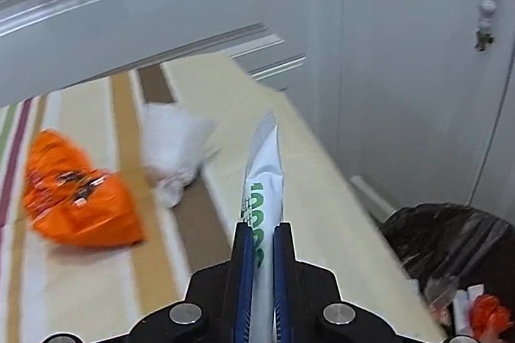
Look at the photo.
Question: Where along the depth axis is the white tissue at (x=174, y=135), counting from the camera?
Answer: around 26.1 cm

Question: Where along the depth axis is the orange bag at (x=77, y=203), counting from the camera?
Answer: around 21.8 cm

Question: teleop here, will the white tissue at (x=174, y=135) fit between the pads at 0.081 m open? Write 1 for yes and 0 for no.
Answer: 1

